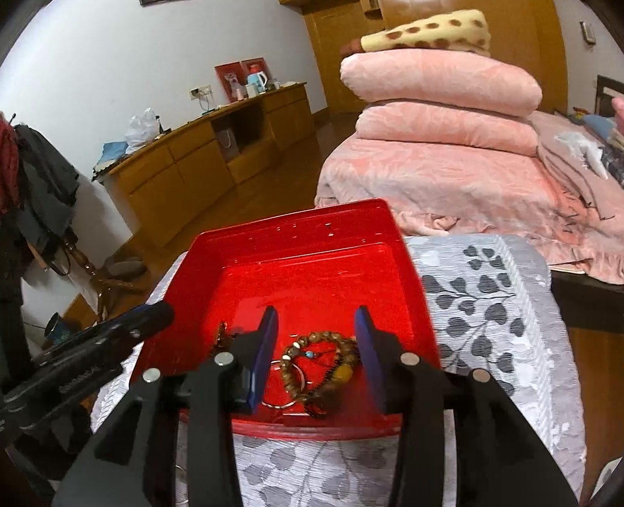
Input: Tell me which of pixel column 329, row 418 and pixel column 277, row 185 is more distant from the lens.
Output: pixel column 277, row 185
Input: Between pixel column 452, row 303 and pixel column 231, row 156, how far is it? I need it in centimeters. Just the number.
Output: 188.5
Input: Straight-line distance, pixel column 215, row 395 to pixel column 222, row 334? I need it in centimeters. Just the number.
Output: 21.4
Input: Depth to pixel column 215, row 395, please. I need it in centimeters. Just the number.
Output: 6.1
